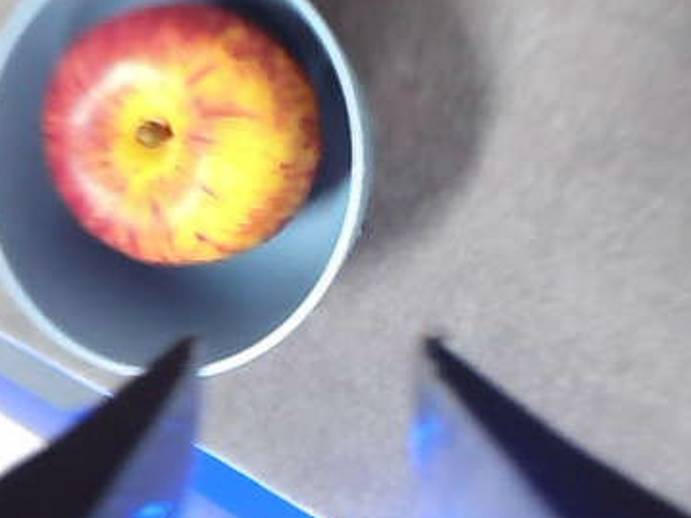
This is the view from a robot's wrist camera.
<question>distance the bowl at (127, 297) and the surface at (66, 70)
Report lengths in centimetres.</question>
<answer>About 7.7 centimetres apart.</answer>
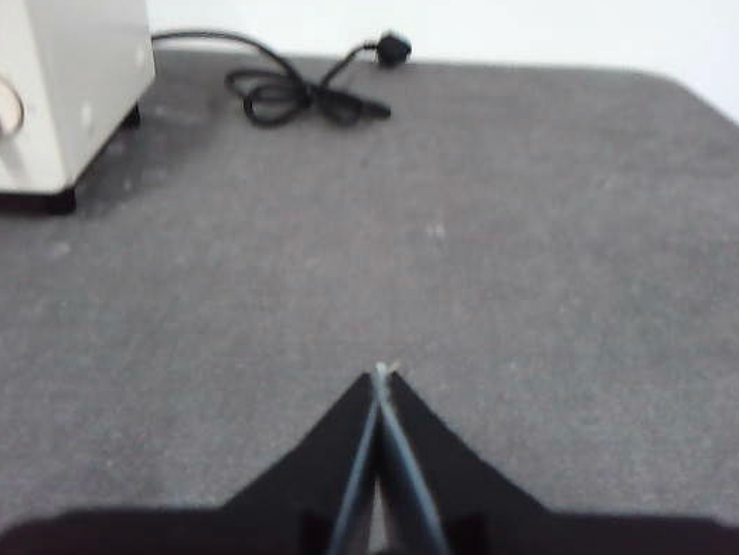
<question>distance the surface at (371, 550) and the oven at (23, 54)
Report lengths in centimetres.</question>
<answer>About 28.9 centimetres apart.</answer>
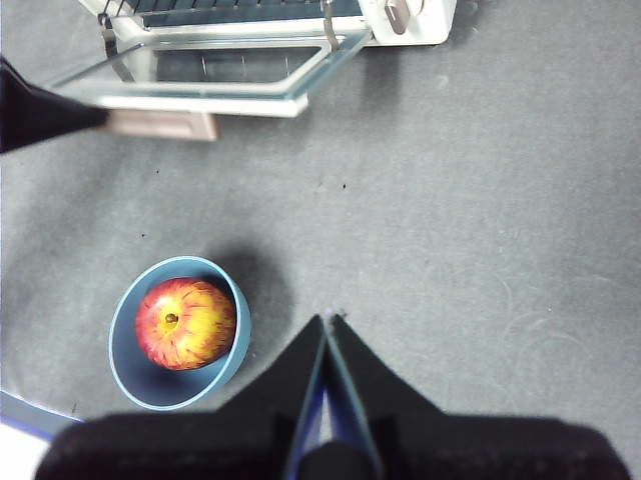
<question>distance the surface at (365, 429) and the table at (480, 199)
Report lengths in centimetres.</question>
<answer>About 32.3 centimetres apart.</answer>
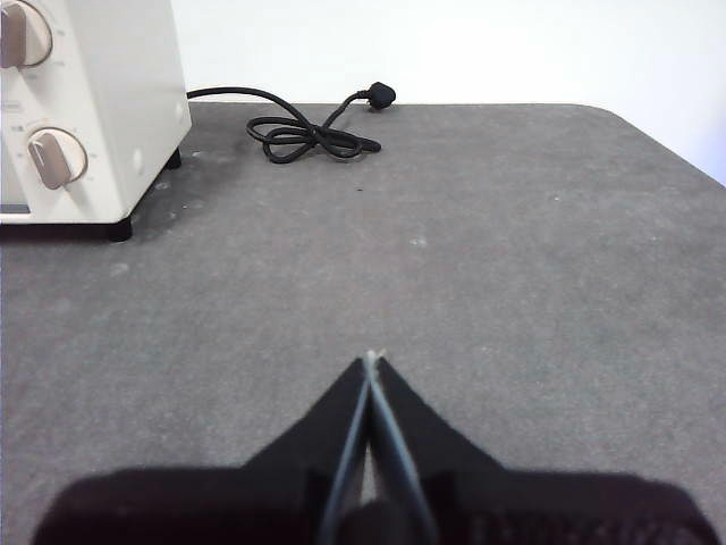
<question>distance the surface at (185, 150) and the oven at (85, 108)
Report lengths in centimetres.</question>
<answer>About 24.6 centimetres apart.</answer>
